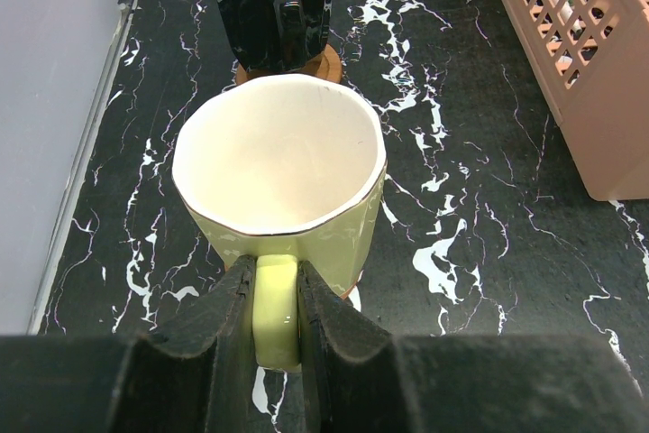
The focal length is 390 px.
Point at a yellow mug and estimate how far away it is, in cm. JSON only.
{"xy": [279, 161], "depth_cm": 18.1}
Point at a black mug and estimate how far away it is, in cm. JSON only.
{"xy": [277, 29], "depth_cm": 25.5}
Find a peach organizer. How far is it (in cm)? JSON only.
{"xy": [596, 42], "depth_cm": 24.5}
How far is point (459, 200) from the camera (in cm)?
26.5
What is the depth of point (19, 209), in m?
0.298
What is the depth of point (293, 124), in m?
0.175
